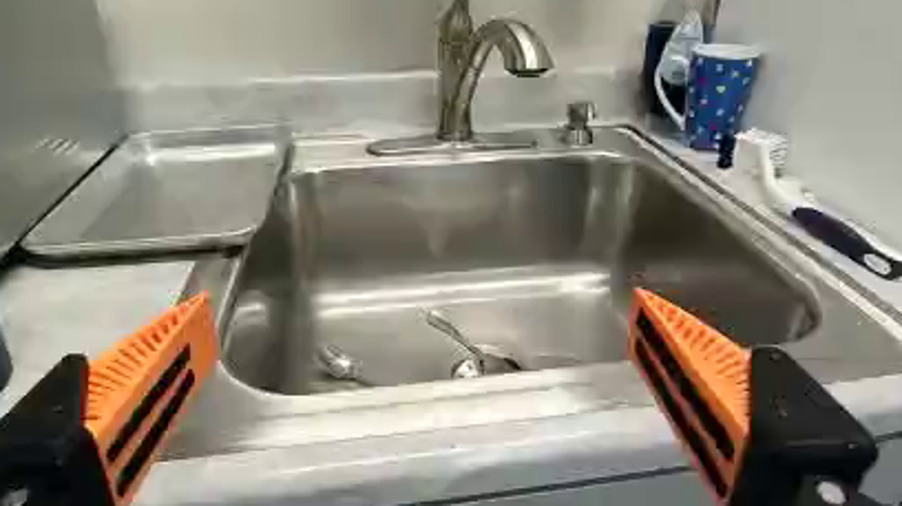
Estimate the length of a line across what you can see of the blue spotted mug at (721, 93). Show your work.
Real span ≈ 10.4 cm
Edges: (692, 62), (742, 115)
Span in the image = √((742 − 692)² + (115 − 62)²) = 73 px
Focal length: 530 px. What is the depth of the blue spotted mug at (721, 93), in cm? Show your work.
Distance from the camera = focal length × real span / span in the image = 530 × 10.4 / 73 = 75.5 cm
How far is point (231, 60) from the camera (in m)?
0.811
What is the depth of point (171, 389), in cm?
15.3
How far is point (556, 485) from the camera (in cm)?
37.0
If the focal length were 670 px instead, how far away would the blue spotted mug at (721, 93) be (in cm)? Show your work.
Distance from the camera = focal length × real span / span in the image = 670 × 10.4 / 73 = 95.5 cm
